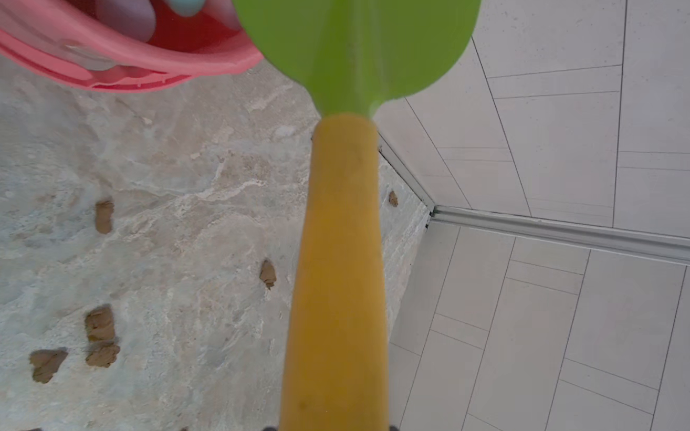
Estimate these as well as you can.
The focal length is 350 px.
What's the distance to the spot at 144,321 from the camera position (millimetres)?
=> 347
Given the spot at 495,50 and the spot at 37,349, return the one farther from the camera.
=> spot at 495,50
Depth to the spot at 531,309, please. Report lengths in millimetres.
=> 690
What's the z-distance of the spot at 220,146 from the camera (millimetres)?
=> 388
Can you tell how far the spot at 264,350 is from the camera (millimetres)?
=> 478
dist the spot at 495,50 to the spot at 220,146 (millimetres)?
=> 312
From this vantage point, how far off is the spot at 256,115 (millimetres)?
=> 419
